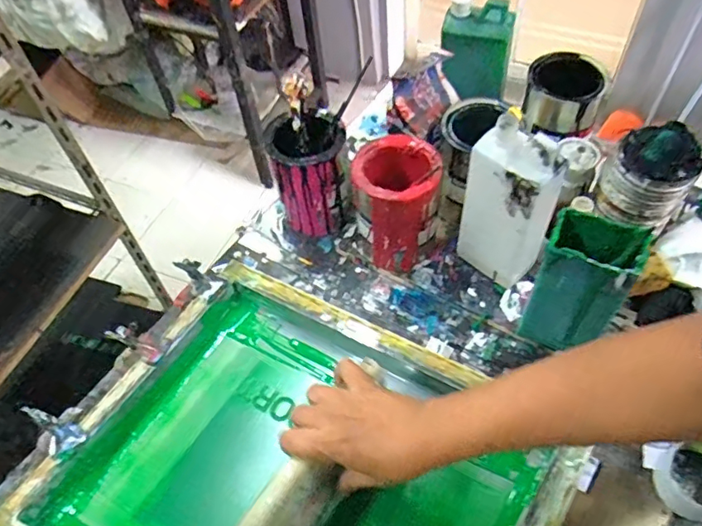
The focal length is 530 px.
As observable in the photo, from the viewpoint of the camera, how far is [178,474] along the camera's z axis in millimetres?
601

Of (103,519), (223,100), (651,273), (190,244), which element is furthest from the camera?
(190,244)

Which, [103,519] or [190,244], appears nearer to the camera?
[103,519]

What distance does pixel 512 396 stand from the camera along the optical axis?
1.305ft

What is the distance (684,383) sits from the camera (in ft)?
1.111

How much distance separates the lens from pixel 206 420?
634 mm

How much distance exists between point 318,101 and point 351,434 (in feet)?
6.795

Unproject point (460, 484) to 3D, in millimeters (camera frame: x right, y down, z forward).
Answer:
(117, 234, 531)

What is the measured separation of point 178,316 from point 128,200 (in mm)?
1510

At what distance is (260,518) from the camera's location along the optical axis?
433 mm

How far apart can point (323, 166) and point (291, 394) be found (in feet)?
0.955

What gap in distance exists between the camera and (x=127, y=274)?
74.86 inches

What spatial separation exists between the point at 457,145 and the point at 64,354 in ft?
4.389

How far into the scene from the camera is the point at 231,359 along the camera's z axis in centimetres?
67.7

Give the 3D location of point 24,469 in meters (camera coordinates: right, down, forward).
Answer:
(-0.388, 0.249, 0.639)

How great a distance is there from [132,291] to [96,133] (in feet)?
2.726

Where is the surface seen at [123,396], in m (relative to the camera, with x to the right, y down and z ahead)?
(-0.264, 0.159, 0.627)

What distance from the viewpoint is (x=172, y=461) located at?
607 millimetres

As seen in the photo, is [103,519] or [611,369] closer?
[611,369]

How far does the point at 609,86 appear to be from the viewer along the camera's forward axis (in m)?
2.221

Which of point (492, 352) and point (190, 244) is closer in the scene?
point (492, 352)

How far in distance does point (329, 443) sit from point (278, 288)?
28.2cm

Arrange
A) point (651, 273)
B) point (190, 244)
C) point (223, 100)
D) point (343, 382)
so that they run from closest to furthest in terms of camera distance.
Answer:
point (343, 382), point (651, 273), point (223, 100), point (190, 244)
